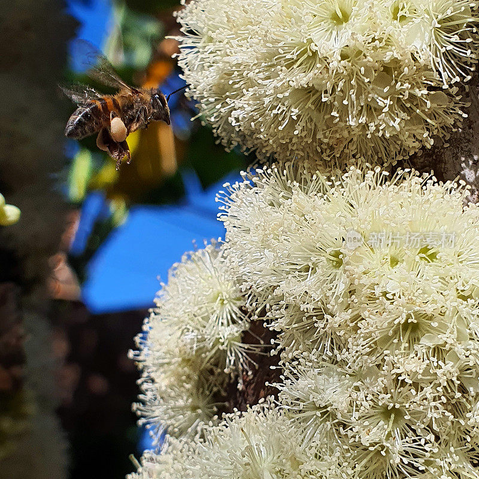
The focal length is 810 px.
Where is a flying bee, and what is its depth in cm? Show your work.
Location: (112, 109)
Edges: (60, 86), (168, 123)
Span in pixels = √((168 - 60)² + (123 - 86)²) = 114 px
Actual span ≈ 1.4 cm
Distance = focal length · actual span / span in pixels = 810 · 1.4 / 114 = 9.9 cm
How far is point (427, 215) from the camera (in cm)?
9.1
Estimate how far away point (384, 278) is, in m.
0.090
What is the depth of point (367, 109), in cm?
9.7
